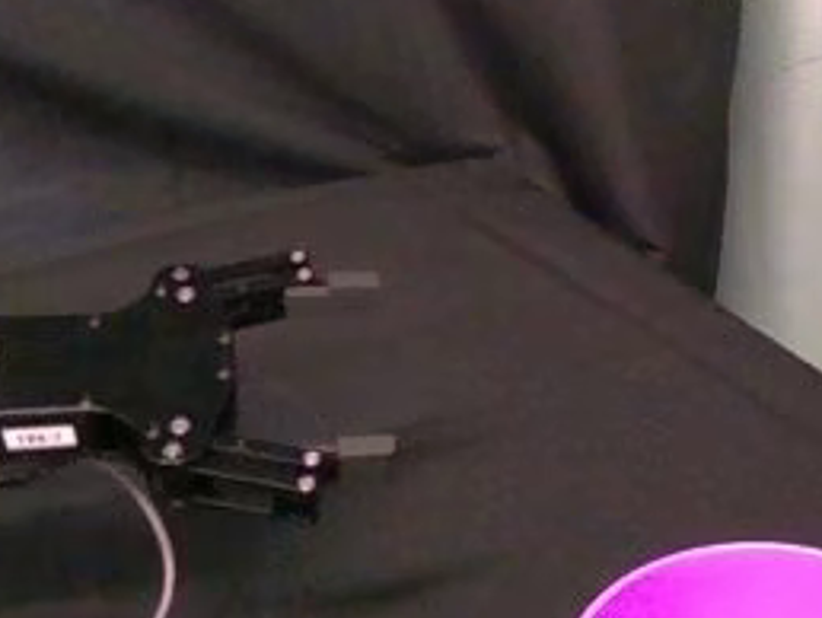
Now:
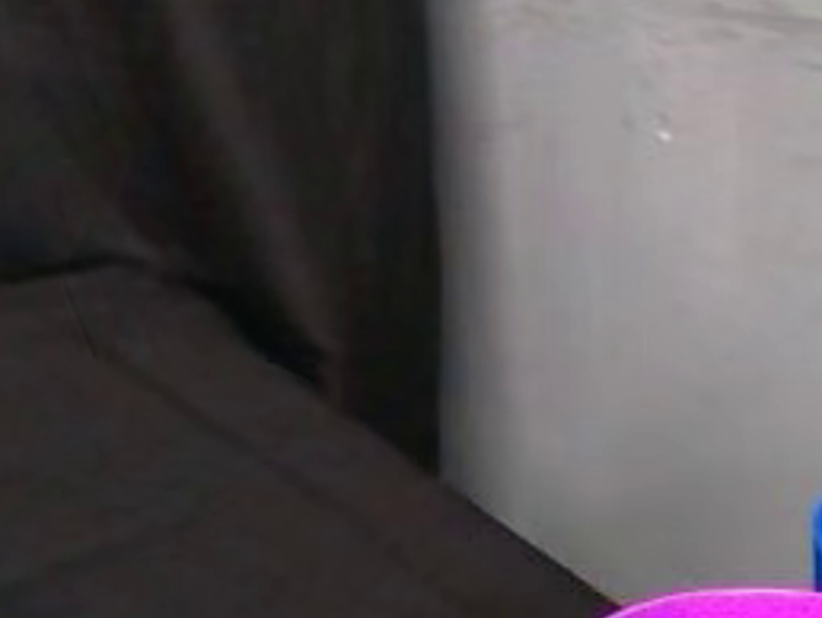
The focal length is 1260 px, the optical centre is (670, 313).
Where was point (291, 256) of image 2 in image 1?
[633, 162]
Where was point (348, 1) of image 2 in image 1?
out of view
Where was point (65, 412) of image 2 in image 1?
[470, 277]
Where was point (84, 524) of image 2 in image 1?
[511, 366]
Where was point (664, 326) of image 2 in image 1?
out of view
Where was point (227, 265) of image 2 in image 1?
[576, 166]
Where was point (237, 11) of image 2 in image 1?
out of view
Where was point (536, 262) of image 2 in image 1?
out of view
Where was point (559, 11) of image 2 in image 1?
out of view
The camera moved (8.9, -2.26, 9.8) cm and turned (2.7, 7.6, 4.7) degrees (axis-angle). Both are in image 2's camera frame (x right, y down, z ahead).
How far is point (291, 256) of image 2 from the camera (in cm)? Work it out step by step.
Same point in image 1: (633, 162)
Lens distortion: small
Without the rotation = (633, 162) rotated by (-2.7, -7.6, -4.7) degrees = (455, 231)
Shift in x = 455 - 291 = 164 px
Pixels from centre = 455 - 670 = -215 px
Depth = (focal length × move right - pixels from centre × move ahead) / shift = (1260 × 8.9 - (-215) × 9.8) / 164 = (11214 - (-2107)) / 164 = 13321 / 164 = 81.2 cm
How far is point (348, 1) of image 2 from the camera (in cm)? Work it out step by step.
Same point in image 1: out of view, so can't triangulate
Depth by eye ≈ 80.3 cm
